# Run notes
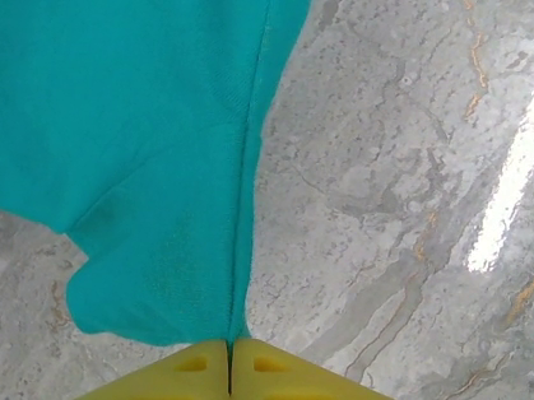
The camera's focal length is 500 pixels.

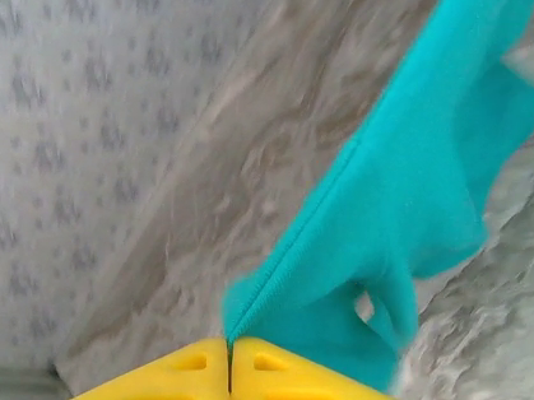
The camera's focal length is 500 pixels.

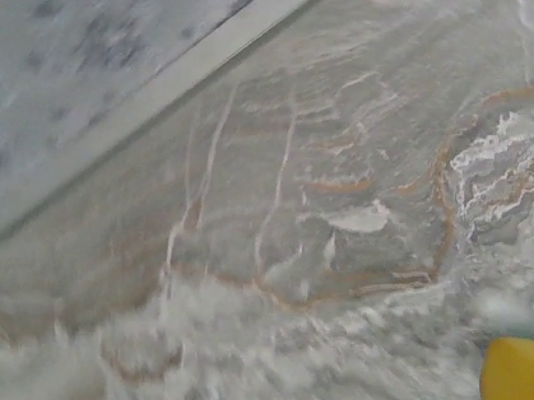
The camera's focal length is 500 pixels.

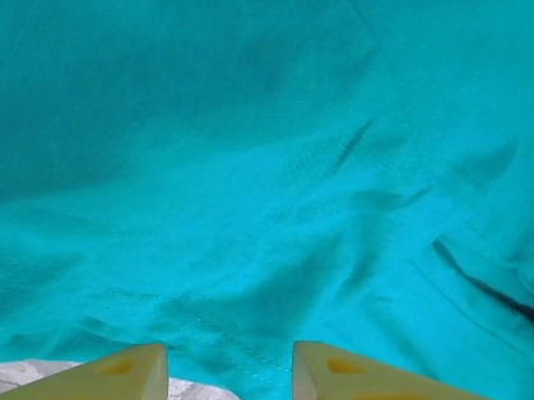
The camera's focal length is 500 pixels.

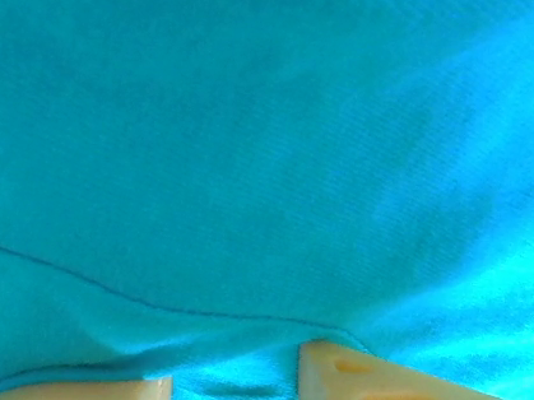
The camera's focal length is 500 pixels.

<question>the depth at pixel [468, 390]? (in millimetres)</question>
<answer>73 millimeters</answer>
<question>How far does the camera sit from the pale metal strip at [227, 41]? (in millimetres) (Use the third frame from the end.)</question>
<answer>268 millimeters</answer>
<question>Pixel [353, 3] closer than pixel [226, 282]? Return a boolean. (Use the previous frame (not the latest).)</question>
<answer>true</answer>
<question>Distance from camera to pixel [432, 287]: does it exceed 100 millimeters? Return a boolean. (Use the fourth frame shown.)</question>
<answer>true</answer>
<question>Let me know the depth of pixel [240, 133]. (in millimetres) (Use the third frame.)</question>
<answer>262 millimeters</answer>
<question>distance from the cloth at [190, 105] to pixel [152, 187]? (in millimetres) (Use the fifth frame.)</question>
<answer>13 millimeters</answer>
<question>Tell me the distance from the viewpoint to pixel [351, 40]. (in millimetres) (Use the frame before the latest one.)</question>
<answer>125 millimeters</answer>
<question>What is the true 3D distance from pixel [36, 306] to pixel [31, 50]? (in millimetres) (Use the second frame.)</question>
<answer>356 millimeters</answer>
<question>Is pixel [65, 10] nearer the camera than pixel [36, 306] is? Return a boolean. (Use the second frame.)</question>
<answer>true</answer>
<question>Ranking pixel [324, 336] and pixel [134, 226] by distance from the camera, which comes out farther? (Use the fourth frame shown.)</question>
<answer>pixel [324, 336]</answer>
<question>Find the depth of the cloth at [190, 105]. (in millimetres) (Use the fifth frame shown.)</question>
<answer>64 millimeters</answer>
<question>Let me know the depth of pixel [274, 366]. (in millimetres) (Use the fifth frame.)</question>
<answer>89 millimeters</answer>
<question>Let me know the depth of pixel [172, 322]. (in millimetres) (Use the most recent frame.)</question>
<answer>76 millimeters</answer>
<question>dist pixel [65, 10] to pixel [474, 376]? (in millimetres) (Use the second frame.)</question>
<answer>543 millimeters</answer>
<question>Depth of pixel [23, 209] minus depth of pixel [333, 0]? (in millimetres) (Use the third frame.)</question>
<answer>64 millimeters</answer>
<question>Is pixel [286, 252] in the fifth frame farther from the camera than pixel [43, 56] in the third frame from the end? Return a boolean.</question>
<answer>false</answer>
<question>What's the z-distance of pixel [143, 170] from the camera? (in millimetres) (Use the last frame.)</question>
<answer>67 millimeters</answer>
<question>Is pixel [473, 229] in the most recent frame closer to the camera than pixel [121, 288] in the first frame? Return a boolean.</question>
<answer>true</answer>
